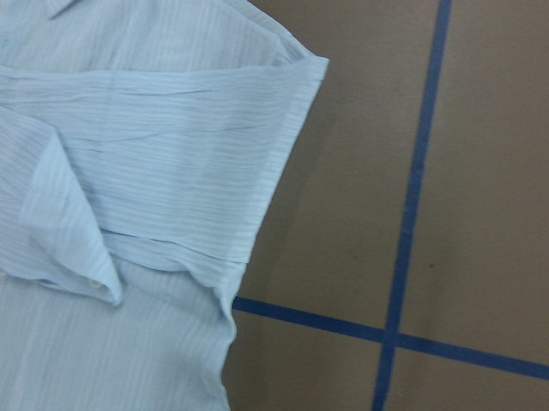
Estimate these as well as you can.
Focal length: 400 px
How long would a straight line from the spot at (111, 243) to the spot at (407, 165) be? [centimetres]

23.5

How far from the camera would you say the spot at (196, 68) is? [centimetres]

32.7

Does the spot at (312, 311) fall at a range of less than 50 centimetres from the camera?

Yes

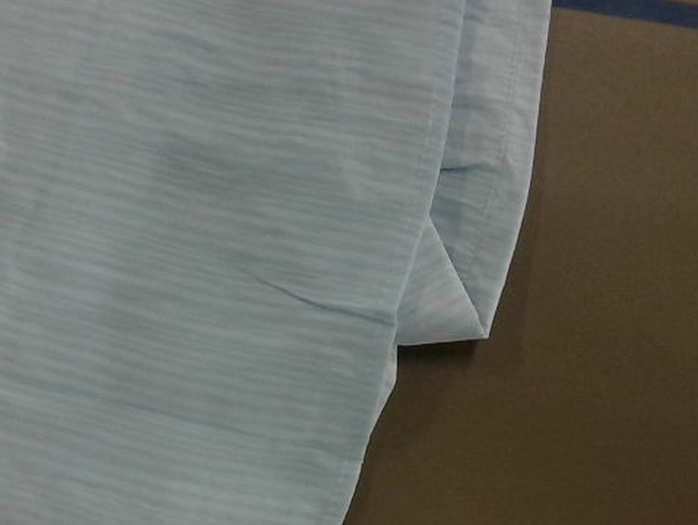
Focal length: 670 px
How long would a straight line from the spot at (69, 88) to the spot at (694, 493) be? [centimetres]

29.2

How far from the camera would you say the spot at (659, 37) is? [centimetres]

26.8

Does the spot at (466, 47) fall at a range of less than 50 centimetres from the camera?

Yes

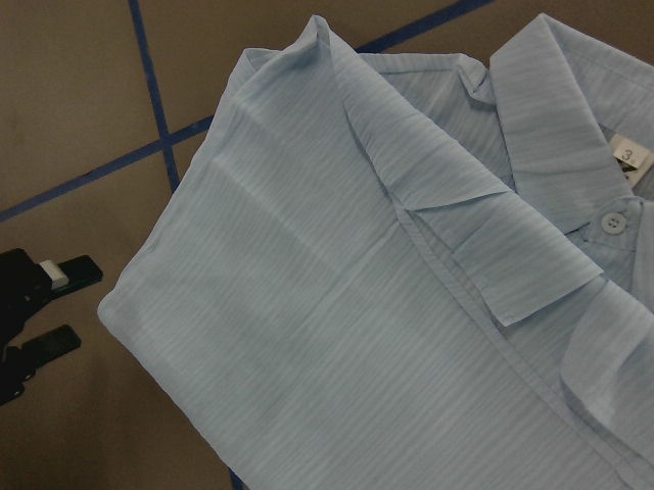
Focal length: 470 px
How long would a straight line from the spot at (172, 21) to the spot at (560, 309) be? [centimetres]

36.6

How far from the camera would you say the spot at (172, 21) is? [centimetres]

39.2

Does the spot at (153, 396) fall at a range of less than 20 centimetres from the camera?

No

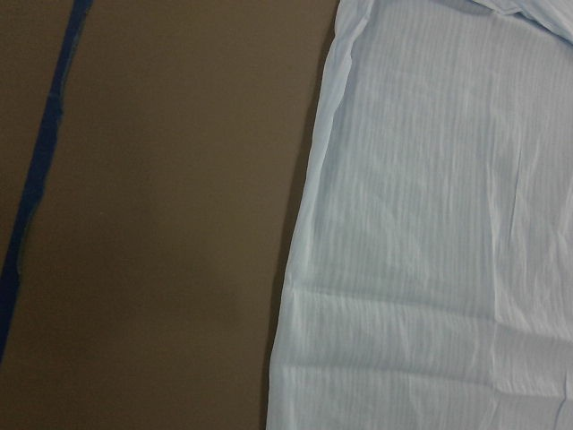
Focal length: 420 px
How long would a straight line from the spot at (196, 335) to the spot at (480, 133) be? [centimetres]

24.0

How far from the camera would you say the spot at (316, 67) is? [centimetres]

27.4

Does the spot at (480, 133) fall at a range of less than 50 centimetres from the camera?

Yes

